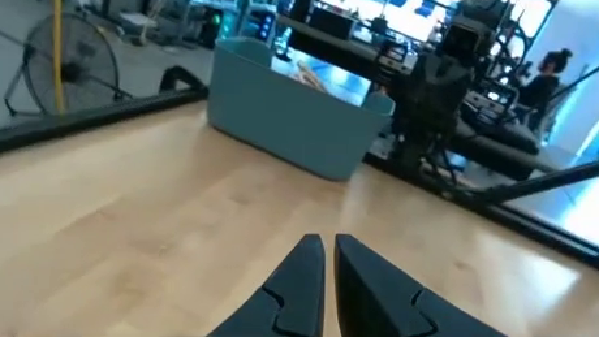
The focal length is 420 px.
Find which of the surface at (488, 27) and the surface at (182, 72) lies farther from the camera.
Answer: The more distant is the surface at (182, 72).
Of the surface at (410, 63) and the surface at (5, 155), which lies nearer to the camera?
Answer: The surface at (5, 155) is closer.
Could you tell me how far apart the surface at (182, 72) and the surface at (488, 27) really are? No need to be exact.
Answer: Best guess: 0.48 m.
